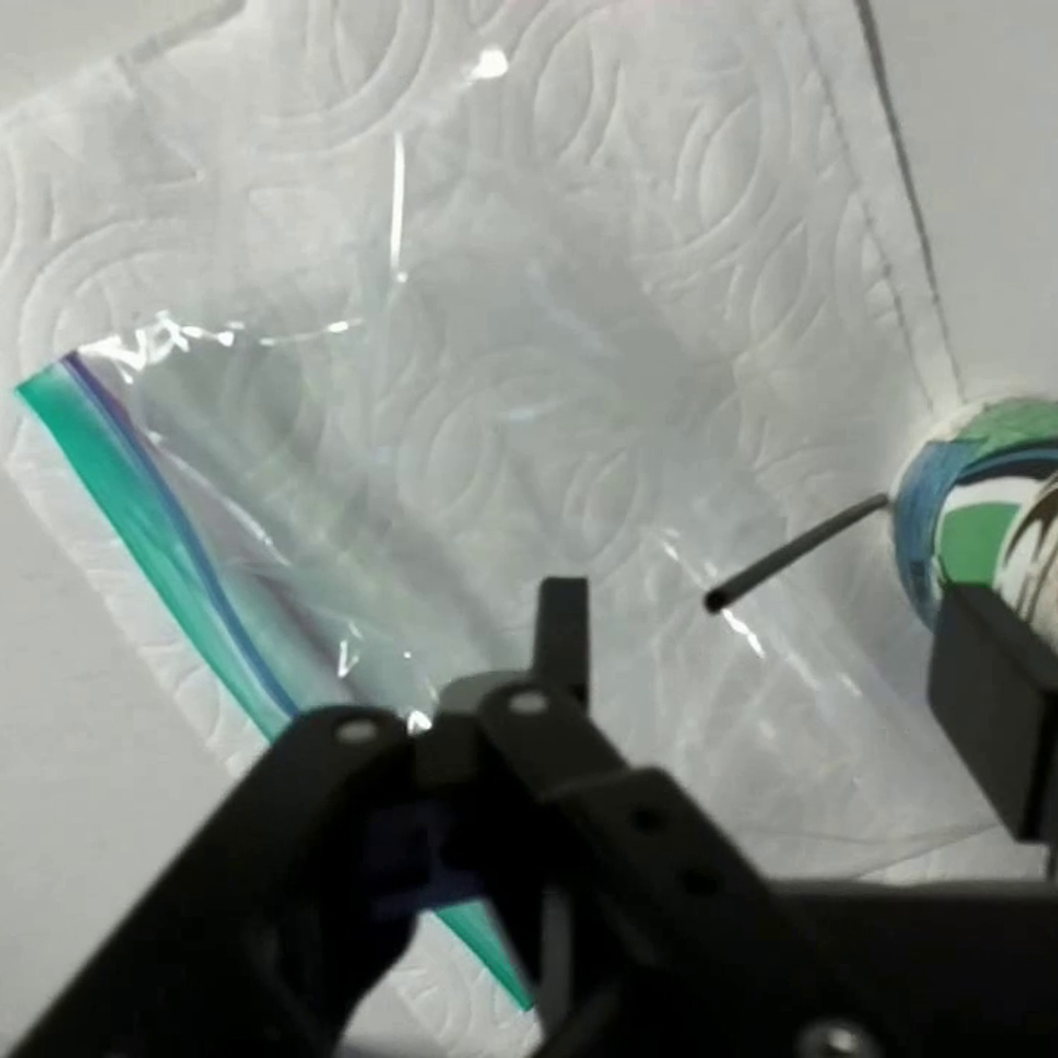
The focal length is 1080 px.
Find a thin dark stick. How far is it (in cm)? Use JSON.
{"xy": [797, 554], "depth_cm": 24.9}
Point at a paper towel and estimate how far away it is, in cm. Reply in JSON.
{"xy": [0, 243], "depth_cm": 19.5}
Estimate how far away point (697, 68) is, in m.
0.206
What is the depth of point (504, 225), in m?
0.210
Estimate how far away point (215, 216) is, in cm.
20.0
